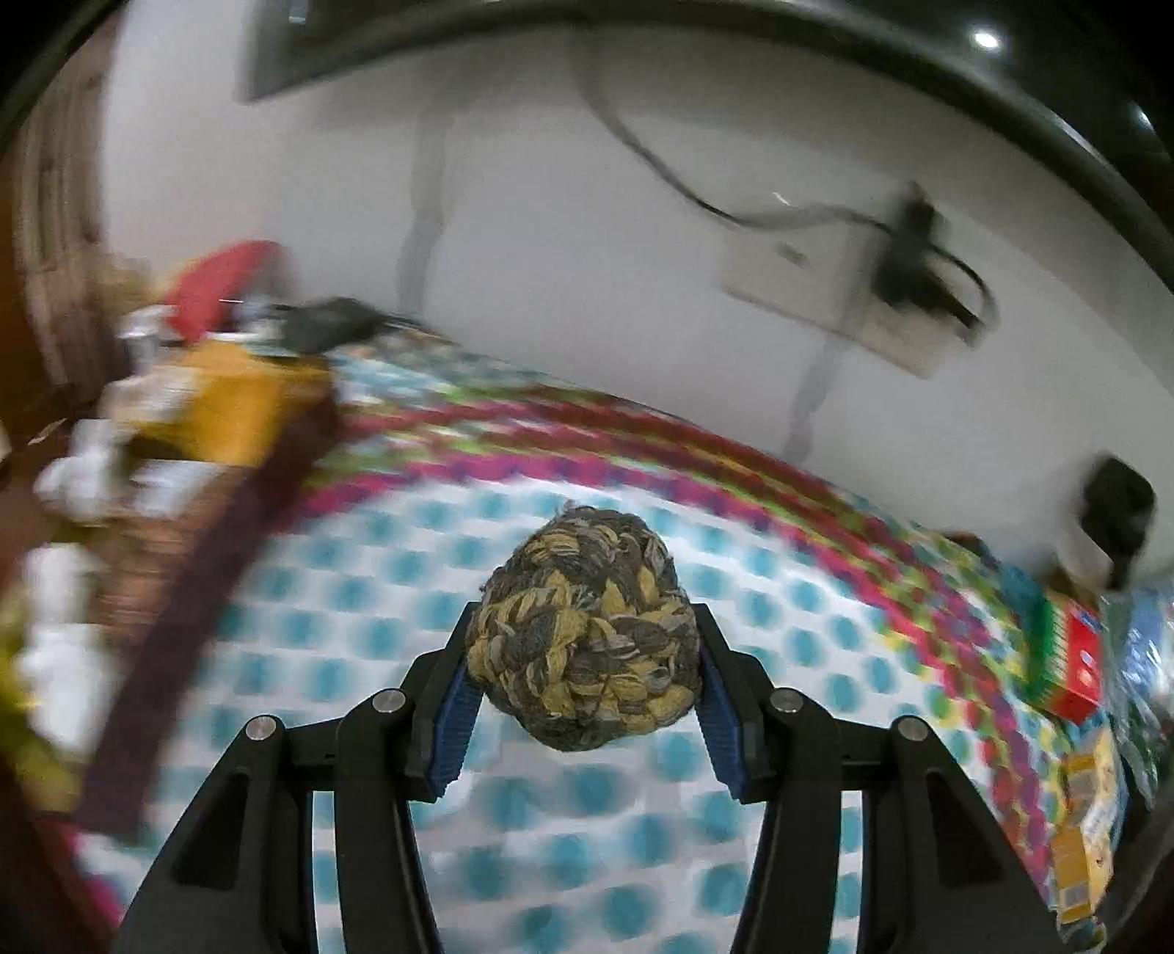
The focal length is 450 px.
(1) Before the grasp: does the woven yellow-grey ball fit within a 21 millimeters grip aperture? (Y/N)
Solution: N
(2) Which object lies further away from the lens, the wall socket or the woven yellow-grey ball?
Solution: wall socket
